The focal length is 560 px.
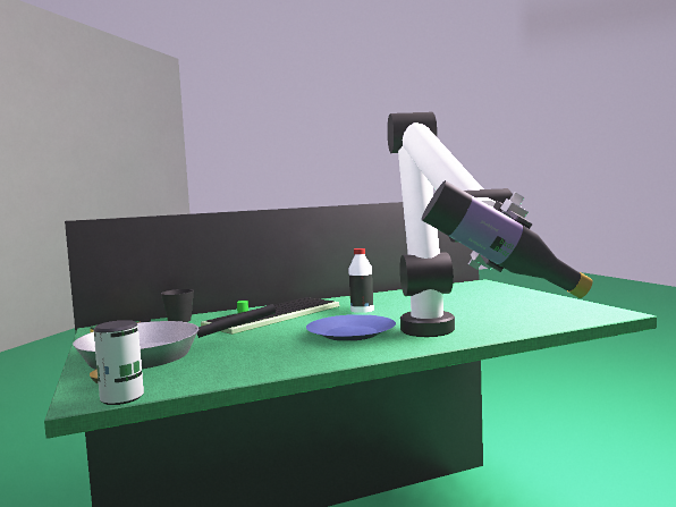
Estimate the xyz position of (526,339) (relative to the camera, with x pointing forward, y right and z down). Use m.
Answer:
(1.149, 0.388, 0.177)

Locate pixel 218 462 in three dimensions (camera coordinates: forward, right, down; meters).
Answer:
(1.666, -0.352, 0.614)

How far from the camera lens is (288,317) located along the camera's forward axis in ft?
4.662

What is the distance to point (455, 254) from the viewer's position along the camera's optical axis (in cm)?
189.6

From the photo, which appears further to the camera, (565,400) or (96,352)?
(565,400)

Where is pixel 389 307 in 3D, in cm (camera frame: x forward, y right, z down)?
(150.6, 13.9, 14.6)

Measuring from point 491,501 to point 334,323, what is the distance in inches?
36.38

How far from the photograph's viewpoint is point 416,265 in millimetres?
1192

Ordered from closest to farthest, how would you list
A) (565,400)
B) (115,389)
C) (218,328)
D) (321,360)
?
(115,389) < (321,360) < (218,328) < (565,400)

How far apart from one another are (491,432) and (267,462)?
101.0 centimetres

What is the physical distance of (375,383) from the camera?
1830mm

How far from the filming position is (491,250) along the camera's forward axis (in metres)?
0.709

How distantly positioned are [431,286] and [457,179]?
26.6 centimetres

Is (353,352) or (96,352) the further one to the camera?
(353,352)

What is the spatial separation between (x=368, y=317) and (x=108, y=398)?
624 millimetres

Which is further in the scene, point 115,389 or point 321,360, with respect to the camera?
point 321,360

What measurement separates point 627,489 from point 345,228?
124.2 centimetres

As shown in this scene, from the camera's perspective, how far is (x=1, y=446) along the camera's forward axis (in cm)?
239.5

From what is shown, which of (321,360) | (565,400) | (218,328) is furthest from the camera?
(565,400)

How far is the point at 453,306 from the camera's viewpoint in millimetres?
1481

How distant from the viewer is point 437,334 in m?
1.189

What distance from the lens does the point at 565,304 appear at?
1441 millimetres

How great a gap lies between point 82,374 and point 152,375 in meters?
0.142
